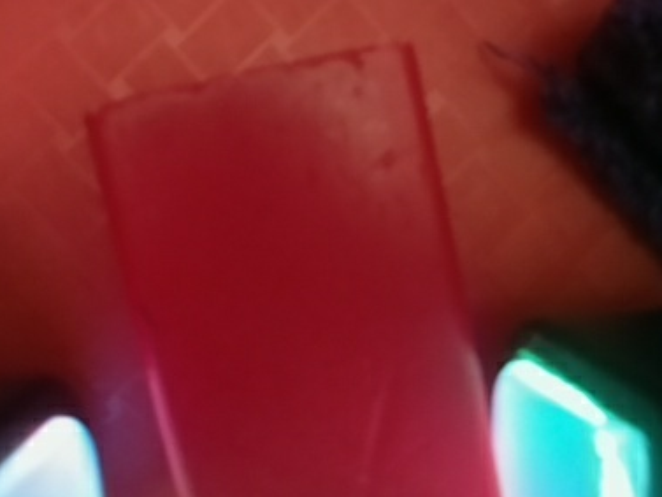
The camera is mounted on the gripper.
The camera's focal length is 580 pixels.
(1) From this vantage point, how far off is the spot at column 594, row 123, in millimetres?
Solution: ~74 mm
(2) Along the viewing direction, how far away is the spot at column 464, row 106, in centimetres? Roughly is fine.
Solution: ~7 cm
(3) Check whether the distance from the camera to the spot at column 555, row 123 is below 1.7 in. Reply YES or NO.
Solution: NO
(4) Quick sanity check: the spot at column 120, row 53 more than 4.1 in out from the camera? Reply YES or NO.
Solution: NO
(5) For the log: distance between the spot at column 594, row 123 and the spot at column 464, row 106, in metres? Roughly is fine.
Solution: ~0.02 m
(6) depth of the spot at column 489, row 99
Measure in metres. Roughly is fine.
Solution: ~0.07 m
